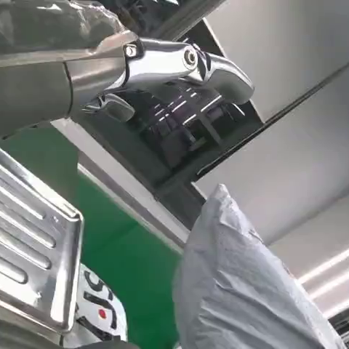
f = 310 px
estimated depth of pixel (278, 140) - 9.6 ft
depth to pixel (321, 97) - 9.2 ft
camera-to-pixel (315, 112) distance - 9.3 ft
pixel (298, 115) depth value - 9.3 ft
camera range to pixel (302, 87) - 9.0 ft
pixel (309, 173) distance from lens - 10.2 ft
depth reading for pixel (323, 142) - 9.7 ft
